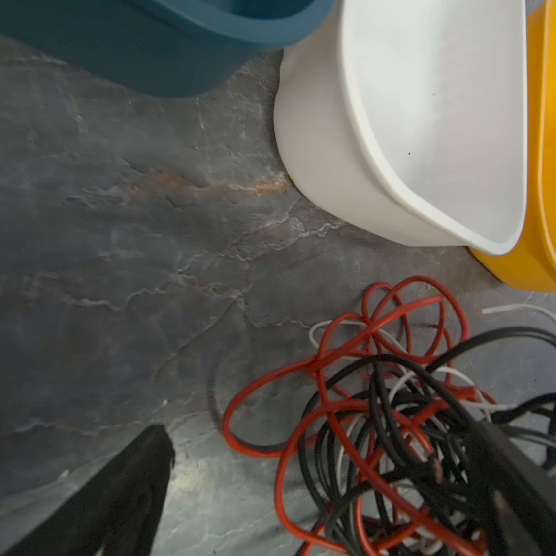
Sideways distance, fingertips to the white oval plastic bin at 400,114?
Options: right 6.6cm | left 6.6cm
right 6.6cm
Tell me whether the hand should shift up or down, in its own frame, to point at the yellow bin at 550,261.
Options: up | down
down
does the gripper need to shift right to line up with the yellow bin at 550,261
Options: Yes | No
Yes
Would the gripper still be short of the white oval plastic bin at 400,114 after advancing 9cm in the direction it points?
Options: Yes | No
Yes
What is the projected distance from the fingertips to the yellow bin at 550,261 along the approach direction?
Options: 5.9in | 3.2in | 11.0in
5.9in
